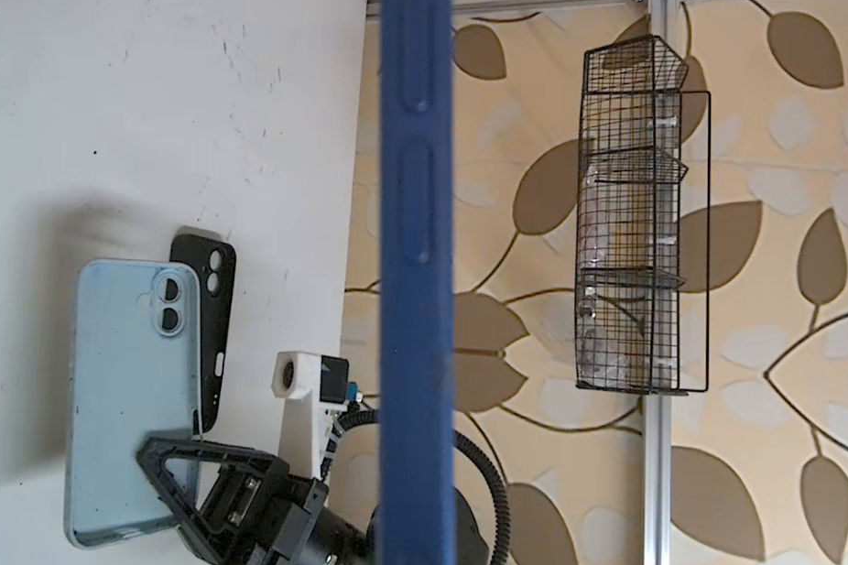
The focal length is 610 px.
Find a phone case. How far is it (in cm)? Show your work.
Location: (135, 356)
Edges: (72, 402), (199, 409)
Size in the image = √((199 - 72)² + (409 - 402)²) = 127 px
Real size ≈ 7.5 cm
Depth = focal length · real size / size in the image = 610 · 7.5 / 127 = 36.0 cm
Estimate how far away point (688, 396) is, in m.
0.751
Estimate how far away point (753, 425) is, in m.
0.733
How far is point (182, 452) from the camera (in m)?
0.375
